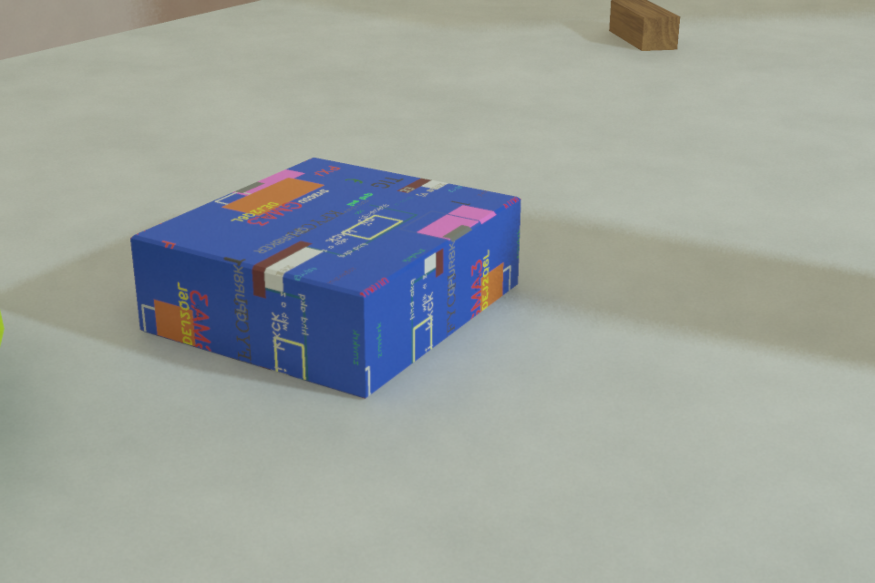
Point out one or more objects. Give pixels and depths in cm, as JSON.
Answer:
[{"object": "box", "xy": [328, 271], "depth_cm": 27.4}]

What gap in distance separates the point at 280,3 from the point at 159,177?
13.65 inches

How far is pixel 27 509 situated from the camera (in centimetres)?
23.2

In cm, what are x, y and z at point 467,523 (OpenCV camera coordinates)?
(0.6, 4.5, 22.9)

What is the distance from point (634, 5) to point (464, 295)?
384mm

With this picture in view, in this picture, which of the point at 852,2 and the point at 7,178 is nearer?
the point at 7,178

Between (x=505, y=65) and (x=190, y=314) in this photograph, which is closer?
(x=190, y=314)

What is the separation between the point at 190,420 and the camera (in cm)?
26.5

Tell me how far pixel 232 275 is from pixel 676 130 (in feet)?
0.838

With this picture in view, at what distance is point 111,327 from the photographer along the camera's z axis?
30.8 centimetres

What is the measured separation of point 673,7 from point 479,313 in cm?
47.3

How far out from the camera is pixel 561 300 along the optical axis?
12.83 inches

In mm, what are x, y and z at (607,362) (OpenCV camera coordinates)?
(42, 18, 292)

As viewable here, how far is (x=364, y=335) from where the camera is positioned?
0.873ft

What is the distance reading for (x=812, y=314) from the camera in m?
0.318

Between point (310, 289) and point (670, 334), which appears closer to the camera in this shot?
point (310, 289)

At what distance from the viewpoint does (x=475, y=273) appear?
308mm

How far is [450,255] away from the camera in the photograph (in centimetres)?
29.4
